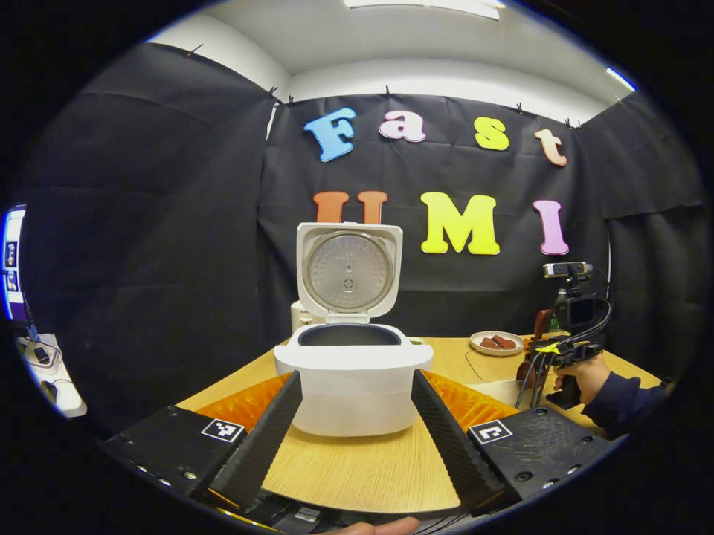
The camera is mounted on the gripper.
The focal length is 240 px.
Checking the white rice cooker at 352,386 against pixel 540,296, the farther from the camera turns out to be pixel 540,296.
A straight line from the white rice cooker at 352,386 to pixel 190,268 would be 73.3 cm long.
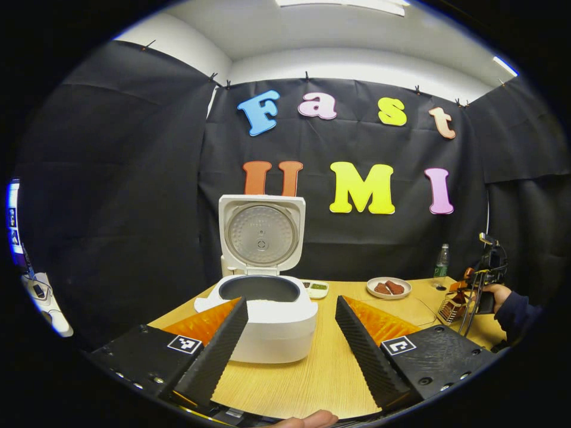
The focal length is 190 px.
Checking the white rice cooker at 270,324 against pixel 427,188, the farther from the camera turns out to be pixel 427,188.
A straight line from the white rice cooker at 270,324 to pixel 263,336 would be 3.5 cm long.
